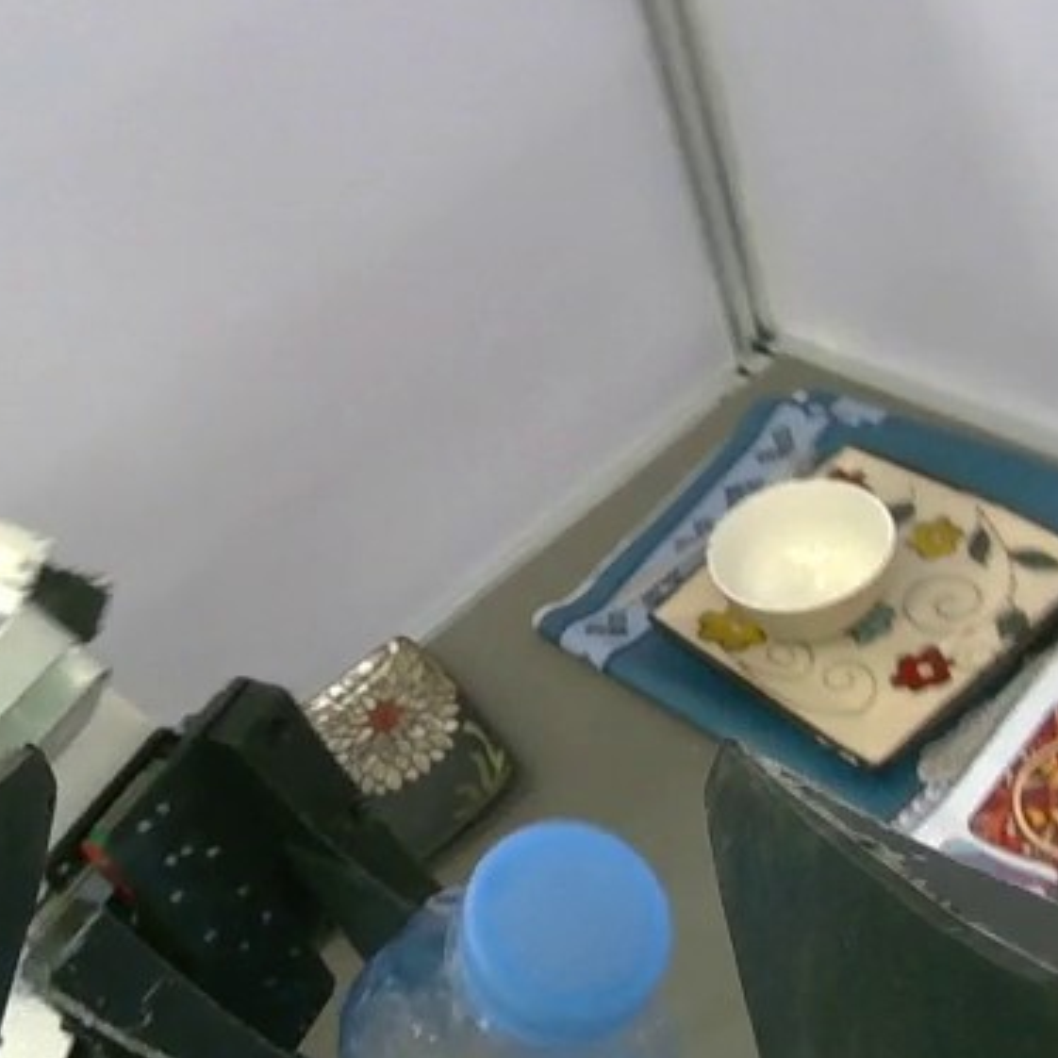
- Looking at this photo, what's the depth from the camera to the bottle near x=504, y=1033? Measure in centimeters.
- 16.8 cm
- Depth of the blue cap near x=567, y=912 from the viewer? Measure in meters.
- 0.166 m
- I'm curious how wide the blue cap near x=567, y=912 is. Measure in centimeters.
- 3.2 cm
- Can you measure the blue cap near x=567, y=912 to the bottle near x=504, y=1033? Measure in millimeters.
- 21 mm
